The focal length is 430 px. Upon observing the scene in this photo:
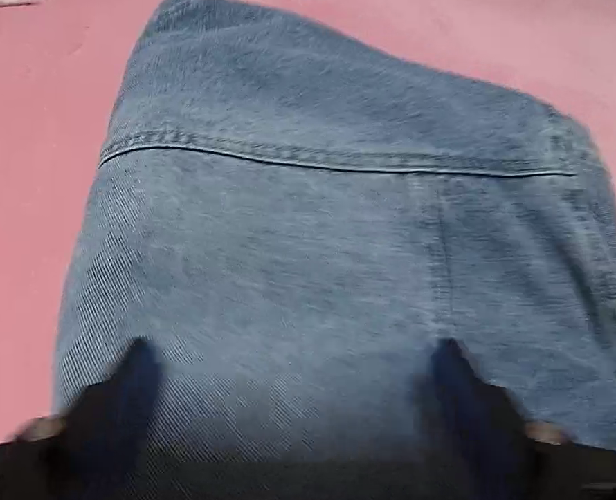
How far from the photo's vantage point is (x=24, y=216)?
0.945ft

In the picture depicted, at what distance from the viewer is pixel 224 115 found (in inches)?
7.51

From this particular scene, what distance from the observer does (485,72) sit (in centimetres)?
43.2

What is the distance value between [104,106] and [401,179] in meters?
0.33

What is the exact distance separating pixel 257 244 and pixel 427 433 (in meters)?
0.09

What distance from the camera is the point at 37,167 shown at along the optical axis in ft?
1.06

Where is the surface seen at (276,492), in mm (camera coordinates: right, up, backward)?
(-8, -66, -101)

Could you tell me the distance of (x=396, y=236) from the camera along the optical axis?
0.17 m

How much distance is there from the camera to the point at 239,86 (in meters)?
0.20

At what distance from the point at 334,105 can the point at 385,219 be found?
0.07 m

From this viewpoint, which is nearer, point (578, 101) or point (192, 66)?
point (192, 66)

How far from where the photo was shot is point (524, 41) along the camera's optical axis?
1.653 ft

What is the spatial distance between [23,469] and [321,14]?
56.9cm

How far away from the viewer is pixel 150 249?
14.4 cm

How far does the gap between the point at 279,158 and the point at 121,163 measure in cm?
6.8

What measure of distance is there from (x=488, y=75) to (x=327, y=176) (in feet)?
1.18

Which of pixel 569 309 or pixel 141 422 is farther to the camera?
pixel 569 309

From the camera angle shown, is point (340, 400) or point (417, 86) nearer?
point (340, 400)

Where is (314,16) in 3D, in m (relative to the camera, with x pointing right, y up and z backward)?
(0.011, 0.301, -0.492)

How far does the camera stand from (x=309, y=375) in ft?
0.43

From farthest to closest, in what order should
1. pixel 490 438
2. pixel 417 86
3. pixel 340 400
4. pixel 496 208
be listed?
pixel 417 86, pixel 496 208, pixel 340 400, pixel 490 438

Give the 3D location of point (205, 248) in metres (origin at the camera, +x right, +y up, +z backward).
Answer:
(-0.037, 0.000, -0.150)

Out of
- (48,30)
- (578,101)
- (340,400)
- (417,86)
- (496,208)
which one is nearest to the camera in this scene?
(340,400)
